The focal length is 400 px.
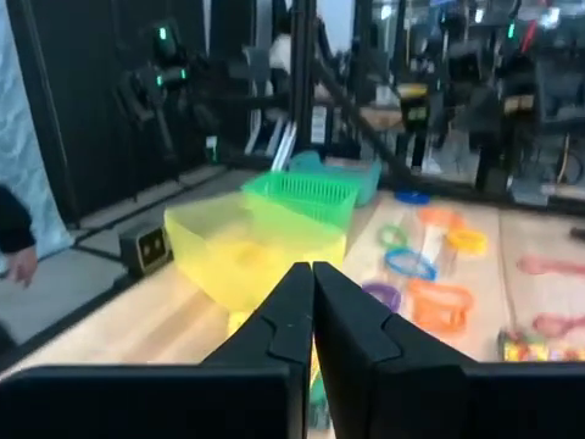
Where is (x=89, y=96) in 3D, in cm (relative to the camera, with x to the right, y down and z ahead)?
(-115.9, -69.9, 221.0)

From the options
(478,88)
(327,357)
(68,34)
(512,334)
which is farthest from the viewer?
(68,34)

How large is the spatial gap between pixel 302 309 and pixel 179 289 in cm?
37.4

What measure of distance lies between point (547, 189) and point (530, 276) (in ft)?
1.039

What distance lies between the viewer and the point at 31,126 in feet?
6.315

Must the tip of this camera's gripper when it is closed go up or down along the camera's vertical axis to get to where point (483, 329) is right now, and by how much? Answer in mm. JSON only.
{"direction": "down", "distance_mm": 87}

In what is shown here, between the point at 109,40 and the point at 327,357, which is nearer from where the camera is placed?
the point at 327,357

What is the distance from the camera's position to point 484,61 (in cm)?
54.7

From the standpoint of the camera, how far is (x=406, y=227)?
23.55 inches

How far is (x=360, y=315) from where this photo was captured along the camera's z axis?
0.244 ft

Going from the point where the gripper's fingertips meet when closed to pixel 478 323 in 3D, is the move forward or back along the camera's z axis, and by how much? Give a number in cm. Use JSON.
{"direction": "forward", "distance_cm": 27.8}

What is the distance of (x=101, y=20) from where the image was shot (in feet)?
7.121

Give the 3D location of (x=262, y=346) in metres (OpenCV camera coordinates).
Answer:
(-0.005, 0.020, 0.062)

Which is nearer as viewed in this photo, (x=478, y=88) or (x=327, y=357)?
(x=327, y=357)

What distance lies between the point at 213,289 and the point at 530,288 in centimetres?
35.2

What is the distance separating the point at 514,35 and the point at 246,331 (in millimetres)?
660

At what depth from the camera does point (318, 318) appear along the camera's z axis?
0.299ft

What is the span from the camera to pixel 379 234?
0.572 metres

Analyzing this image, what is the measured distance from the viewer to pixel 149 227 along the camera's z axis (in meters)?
0.442

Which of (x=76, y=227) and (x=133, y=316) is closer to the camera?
(x=133, y=316)

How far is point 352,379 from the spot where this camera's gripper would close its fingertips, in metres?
0.039

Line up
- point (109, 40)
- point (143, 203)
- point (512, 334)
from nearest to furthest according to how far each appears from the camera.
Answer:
1. point (512, 334)
2. point (109, 40)
3. point (143, 203)

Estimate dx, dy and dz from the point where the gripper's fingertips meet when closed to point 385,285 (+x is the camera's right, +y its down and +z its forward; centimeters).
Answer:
(9.5, 5.5, 33.0)

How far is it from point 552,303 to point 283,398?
1.594 feet

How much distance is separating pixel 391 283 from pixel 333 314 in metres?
0.385

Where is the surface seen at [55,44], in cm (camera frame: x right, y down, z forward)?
(-122.1, -90.1, 198.1)

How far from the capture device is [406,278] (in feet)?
1.510
